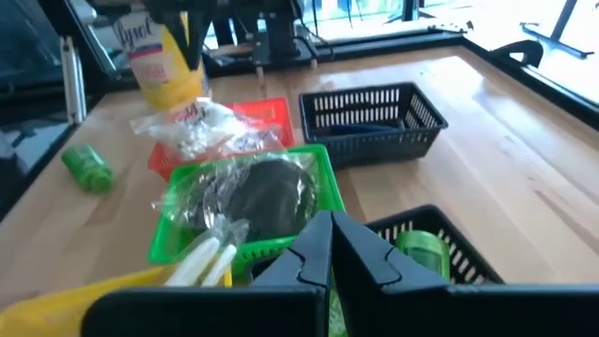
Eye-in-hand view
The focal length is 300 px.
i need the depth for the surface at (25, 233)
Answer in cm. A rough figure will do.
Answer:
It's about 33 cm away.
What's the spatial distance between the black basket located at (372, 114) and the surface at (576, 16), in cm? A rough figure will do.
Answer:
~347 cm
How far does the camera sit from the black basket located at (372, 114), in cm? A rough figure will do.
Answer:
That's 42 cm.
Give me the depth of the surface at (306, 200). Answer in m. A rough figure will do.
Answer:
0.28 m from the camera.
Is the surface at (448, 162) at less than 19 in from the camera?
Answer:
Yep
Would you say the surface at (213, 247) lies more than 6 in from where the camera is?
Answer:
Yep
